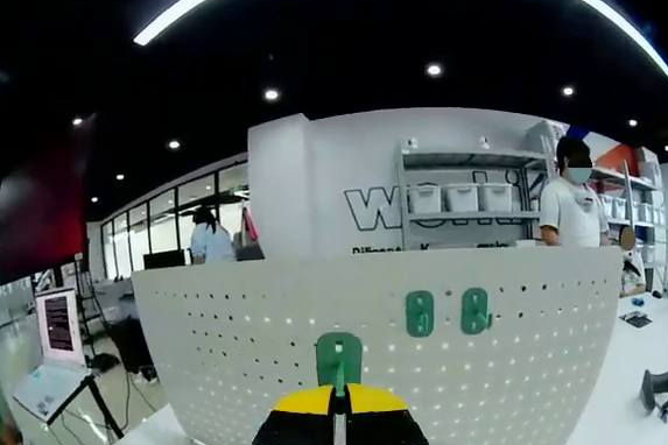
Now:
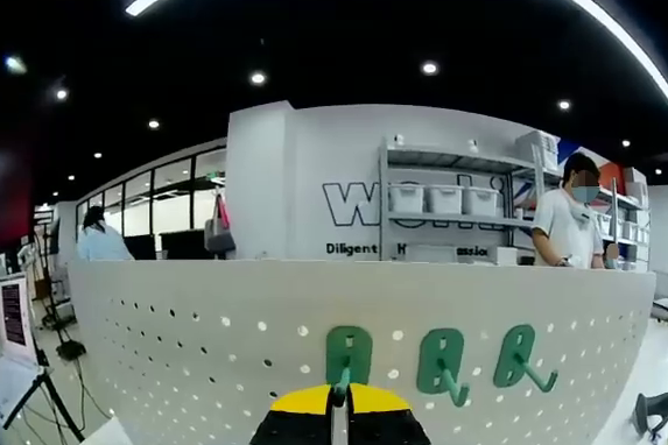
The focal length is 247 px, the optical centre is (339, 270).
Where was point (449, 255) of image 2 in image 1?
[470, 252]
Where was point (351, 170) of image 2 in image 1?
[370, 176]
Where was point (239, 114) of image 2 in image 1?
[257, 129]
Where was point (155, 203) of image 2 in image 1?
[180, 219]
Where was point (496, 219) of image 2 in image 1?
[513, 213]
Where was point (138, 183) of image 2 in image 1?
[161, 201]
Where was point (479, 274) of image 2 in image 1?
[437, 254]
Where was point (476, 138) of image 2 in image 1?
[487, 135]
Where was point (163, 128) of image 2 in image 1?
[184, 148]
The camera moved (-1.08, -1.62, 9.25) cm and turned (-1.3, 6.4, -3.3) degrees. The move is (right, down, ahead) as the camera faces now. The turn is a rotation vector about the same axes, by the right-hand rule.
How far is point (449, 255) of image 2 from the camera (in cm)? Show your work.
In image 1: (470, 252)
Lens distortion: too large to triangulate
Depth ~ 198.8 cm
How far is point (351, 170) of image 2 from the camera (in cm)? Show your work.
In image 1: (370, 176)
Lens distortion: small
Corrected for the turn = (370, 176) rotated by (1.3, -6.4, 3.3) degrees = (348, 172)
Shift in x = 348 - 351 = -3 px, too small to triangulate
Depth ~ 237.8 cm
